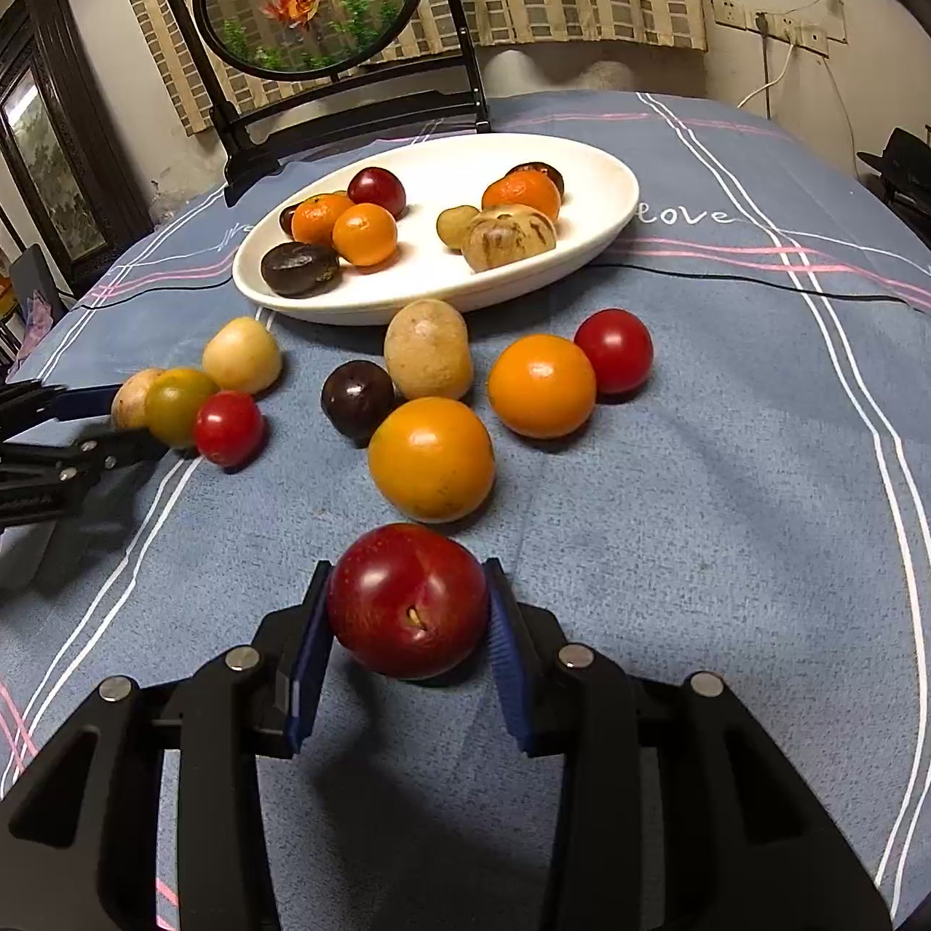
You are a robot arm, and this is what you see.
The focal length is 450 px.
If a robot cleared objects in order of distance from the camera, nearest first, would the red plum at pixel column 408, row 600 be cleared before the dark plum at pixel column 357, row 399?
yes

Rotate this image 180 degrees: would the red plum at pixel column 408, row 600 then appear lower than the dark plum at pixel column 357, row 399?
no

